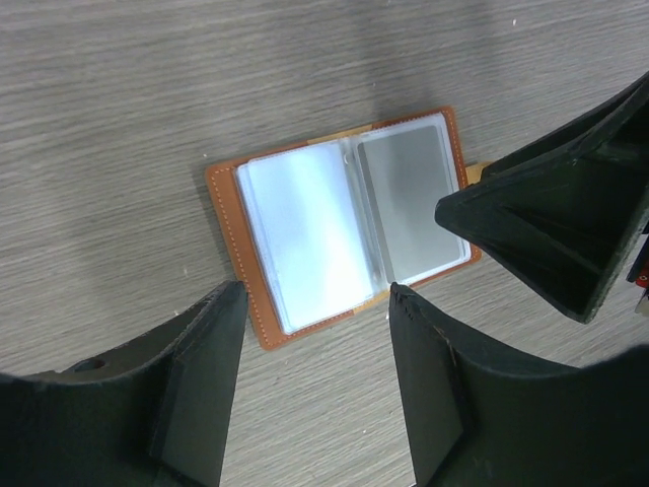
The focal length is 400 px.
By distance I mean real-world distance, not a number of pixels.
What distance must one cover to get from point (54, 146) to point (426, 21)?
0.216m

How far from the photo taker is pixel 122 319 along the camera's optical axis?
0.203 m

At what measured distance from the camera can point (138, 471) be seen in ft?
0.221

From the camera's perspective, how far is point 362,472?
26.3cm

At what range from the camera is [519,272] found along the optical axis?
0.165 m

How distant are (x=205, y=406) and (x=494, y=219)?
0.135 metres

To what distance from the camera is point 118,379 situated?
2.33 inches

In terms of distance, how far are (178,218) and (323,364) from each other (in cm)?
12.1

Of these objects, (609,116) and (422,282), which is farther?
(422,282)

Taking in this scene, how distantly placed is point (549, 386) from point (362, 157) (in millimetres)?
192

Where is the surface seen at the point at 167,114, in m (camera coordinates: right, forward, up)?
(-0.079, 0.199, 0.066)

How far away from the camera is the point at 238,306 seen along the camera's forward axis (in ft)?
0.450

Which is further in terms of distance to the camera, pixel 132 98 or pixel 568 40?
pixel 568 40

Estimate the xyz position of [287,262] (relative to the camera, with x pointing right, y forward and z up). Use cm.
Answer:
(-2.1, 21.9, -0.9)

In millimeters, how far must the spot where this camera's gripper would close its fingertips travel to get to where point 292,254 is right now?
73

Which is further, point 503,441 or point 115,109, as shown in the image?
point 115,109

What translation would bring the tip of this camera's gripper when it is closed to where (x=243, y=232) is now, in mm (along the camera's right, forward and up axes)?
(-40, 61, 25)

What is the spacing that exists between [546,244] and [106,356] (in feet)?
0.501

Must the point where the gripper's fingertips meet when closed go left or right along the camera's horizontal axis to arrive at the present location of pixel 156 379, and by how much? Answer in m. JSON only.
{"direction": "left", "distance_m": 0.026}

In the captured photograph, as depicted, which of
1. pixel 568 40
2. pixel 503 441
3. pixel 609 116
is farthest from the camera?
pixel 568 40

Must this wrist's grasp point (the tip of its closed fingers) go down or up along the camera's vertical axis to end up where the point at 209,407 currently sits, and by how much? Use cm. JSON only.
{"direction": "down", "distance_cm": 2.3}

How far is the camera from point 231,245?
0.211m

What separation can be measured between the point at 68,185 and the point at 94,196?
0.040 ft

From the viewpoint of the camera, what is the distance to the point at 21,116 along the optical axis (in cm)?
18.0

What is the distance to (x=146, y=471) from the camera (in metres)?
0.070

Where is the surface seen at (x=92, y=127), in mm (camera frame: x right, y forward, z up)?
(-112, 189, 57)

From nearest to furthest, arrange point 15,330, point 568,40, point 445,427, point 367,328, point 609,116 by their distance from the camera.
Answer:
point 445,427, point 609,116, point 15,330, point 367,328, point 568,40
